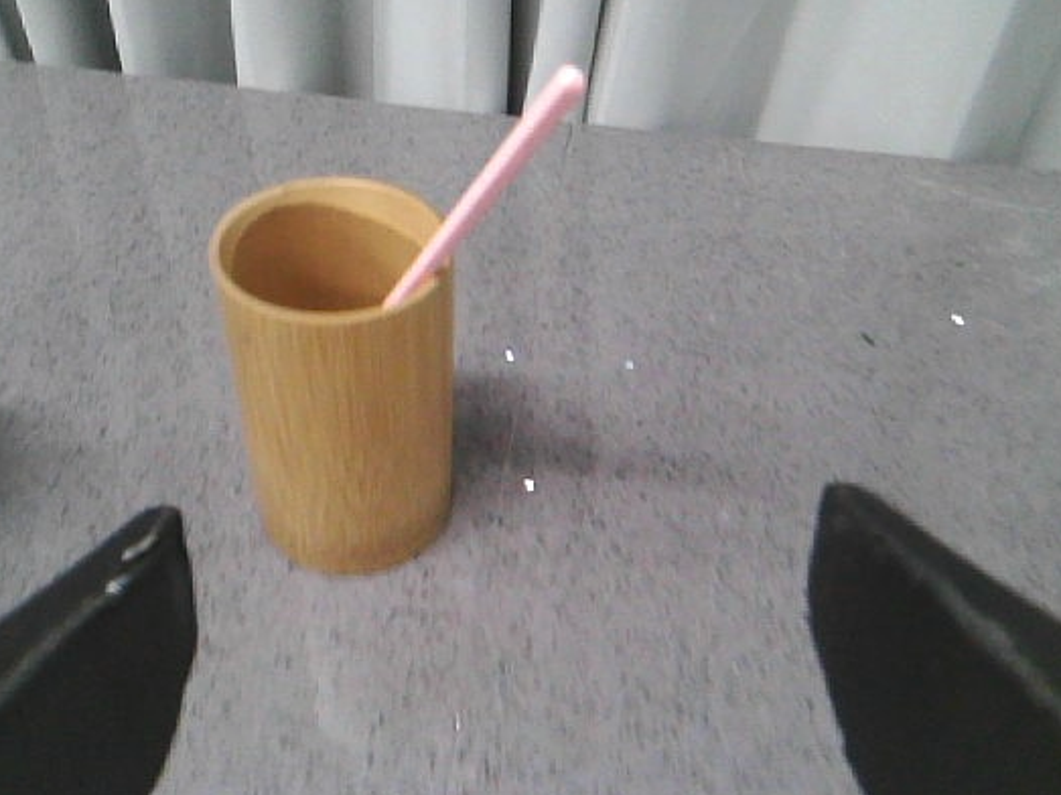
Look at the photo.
Operator: If you spun the picture half a turn, which of the yellow-brown bamboo cylinder @ column 341, row 376 or the pale pink chopstick @ column 567, row 88 would sit higher in the frame?
[a] the yellow-brown bamboo cylinder
[b] the pale pink chopstick
Robot: [a]
Operator: Looking from the camera, on which side of the pale pink chopstick @ column 567, row 88 would you fail to find the yellow-brown bamboo cylinder @ column 341, row 376, right or left?
[a] right
[b] left
Robot: [a]
Operator: In a left-right flipped copy of this picture, which side would the pale pink chopstick @ column 567, row 88 be on relative to the yellow-brown bamboo cylinder @ column 341, row 376, left or right?
[a] right
[b] left
Robot: [b]
